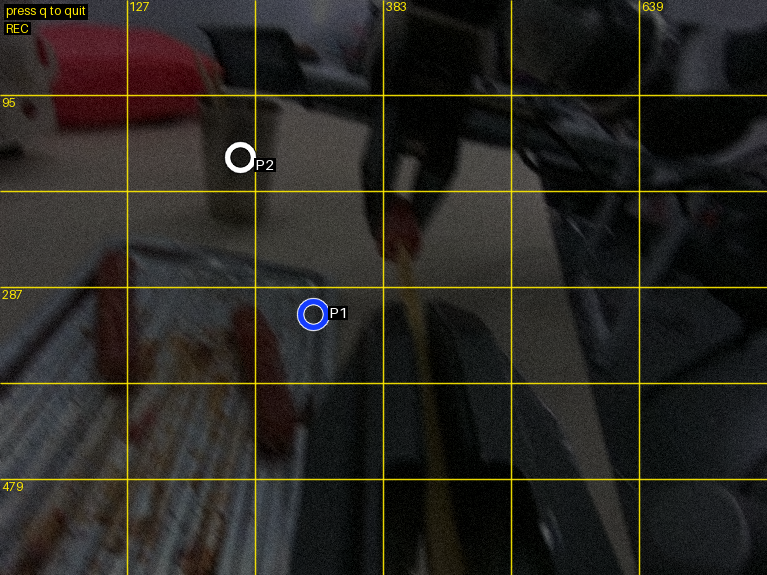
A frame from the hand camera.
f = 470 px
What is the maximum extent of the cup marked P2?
0.10 metres.
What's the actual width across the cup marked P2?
0.05 metres.
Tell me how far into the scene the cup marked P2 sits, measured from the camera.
0.36 metres.
